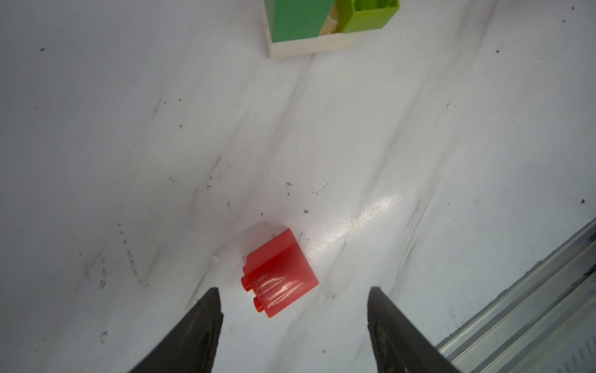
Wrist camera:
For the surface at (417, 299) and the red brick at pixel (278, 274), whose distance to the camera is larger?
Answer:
The surface at (417, 299)
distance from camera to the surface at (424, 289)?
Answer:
About 7.4 inches
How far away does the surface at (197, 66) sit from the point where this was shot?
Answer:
About 5.7 inches
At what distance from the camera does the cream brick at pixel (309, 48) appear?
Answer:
About 5.9 inches
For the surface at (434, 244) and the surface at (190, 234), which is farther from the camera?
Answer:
The surface at (434, 244)
